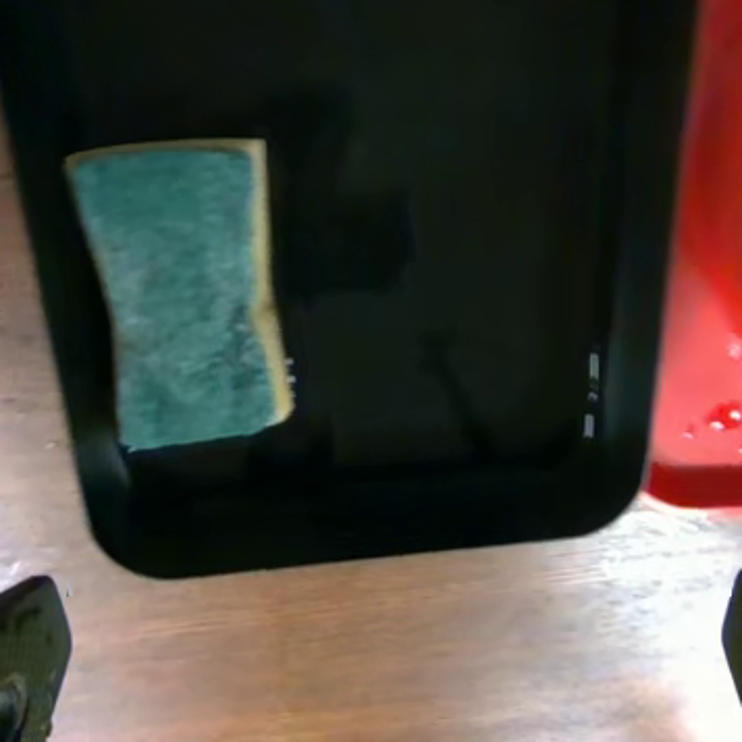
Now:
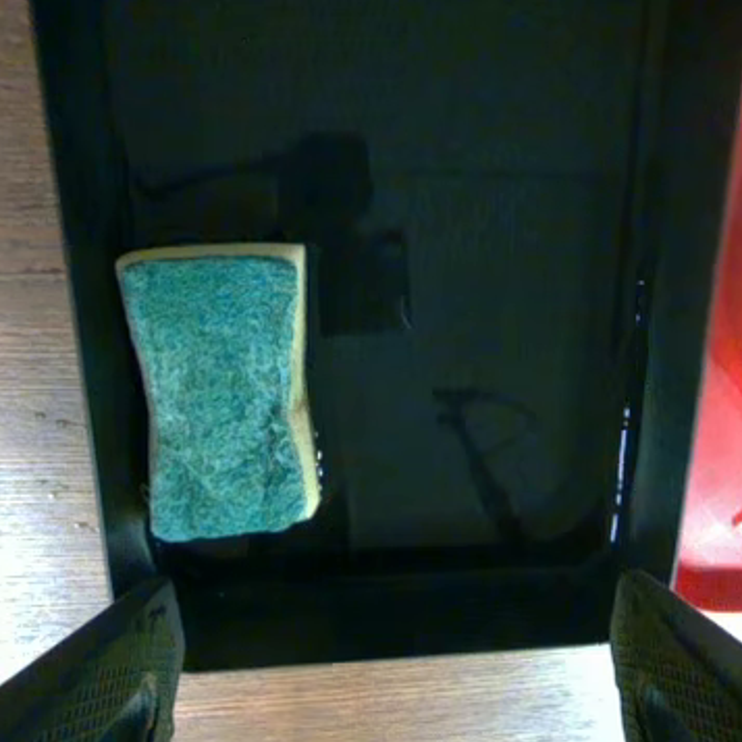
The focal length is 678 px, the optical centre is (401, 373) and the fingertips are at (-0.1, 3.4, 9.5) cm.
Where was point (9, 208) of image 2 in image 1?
out of view
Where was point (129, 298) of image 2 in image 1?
[82, 194]
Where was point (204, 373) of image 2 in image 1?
[165, 271]
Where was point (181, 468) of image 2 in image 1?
[147, 373]
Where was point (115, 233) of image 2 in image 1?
[65, 134]
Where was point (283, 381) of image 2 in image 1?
[247, 280]
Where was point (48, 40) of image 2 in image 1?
out of view
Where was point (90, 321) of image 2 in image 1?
[41, 219]
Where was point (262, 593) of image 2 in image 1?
[241, 505]
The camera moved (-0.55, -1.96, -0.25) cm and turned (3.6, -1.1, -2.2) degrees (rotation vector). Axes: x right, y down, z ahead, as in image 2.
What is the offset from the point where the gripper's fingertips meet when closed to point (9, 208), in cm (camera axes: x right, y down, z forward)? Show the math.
Match in image 1: out of view, so can't triangulate
Depth ≈ 21.5 cm
Right of the camera ≈ -12.6 cm
Down from the camera ≈ -5.3 cm
Offset = (right, down, depth) − fingertips = (-12.6, -5.3, 21.5) − (-0.1, 3.4, 9.5) = (-12.5, -8.7, 12.0) cm
Is that point where the fingertips would close? no
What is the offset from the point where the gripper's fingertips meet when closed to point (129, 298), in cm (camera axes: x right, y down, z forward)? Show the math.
Match in image 1: (82, 194)
Lens distortion: small
Without the rotation = (82, 194) rotated by (-3.6, 1.1, 2.2) degrees = (108, 229)
Shift in y = 229 − 298 = -69 px
Pixels from centre = 229 − 373 = -144 px
Depth = (focal length × move down − pixels from centre × move ahead) / shift = (678 × (-1.96) − (-144) × (-0.25)) / (-69) = (-1328.88 − 36) / (-69) = -1364.88 / (-69) = 19.8 cm
Right of the camera = (x − centre x) × depth / focal length = (129 − 401) × 19.8 / 678 = -7.9 cm
Down from the camera = (y − centre y) × depth / focal length = (298 − 373) × 19.8 / 678 = -2.2 cm
Offset = (right, down, depth) − fingertips = (-7.9, -2.2, 19.8) − (-0.1, 3.4, 9.5) = (-7.8, -5.6, 10.3) cm
Is that point where the fingertips would close? no
